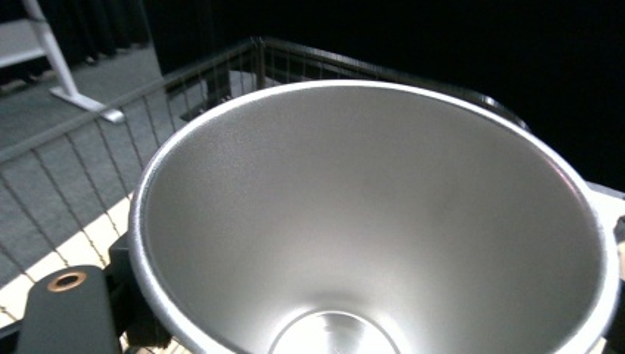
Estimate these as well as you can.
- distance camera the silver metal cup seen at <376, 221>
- 10.5 centimeters
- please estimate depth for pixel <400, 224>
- 10.0 centimeters
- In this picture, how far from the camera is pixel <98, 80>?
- 180.8 centimeters
